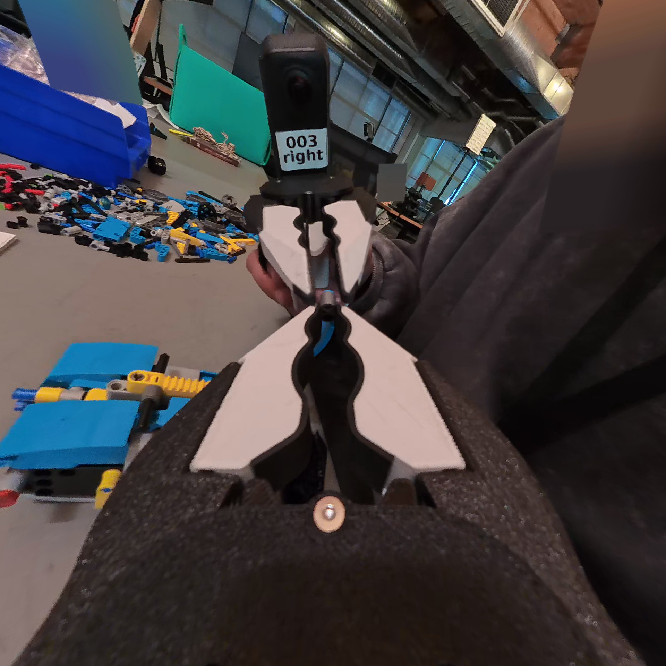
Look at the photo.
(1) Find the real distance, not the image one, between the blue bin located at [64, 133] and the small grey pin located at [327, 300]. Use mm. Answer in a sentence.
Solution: It's about 486 millimetres.
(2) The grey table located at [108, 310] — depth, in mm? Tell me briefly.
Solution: 243 millimetres, roughly.
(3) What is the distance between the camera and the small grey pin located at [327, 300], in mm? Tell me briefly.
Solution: Around 134 millimetres.
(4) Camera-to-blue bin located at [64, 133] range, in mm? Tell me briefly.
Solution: Around 366 millimetres.
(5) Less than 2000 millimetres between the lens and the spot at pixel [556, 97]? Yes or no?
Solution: No.
